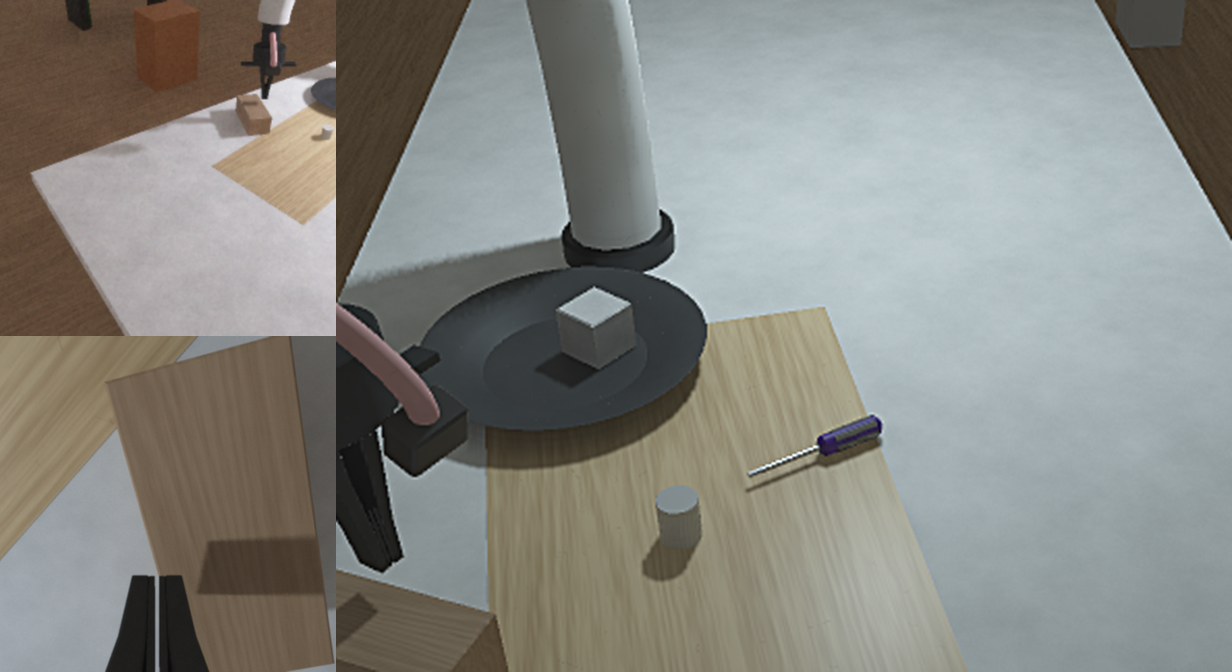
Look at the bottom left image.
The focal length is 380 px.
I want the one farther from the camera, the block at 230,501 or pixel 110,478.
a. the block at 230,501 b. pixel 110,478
b. pixel 110,478
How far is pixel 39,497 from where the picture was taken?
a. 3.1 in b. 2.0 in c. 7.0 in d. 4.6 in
c. 7.0 in
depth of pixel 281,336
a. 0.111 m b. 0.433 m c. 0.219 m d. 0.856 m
a. 0.111 m
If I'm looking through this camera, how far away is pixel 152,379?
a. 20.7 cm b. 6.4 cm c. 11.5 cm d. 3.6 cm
c. 11.5 cm
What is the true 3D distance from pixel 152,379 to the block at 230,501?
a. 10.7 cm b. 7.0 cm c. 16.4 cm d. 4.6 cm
d. 4.6 cm
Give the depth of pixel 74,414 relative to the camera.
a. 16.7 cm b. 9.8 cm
a. 16.7 cm
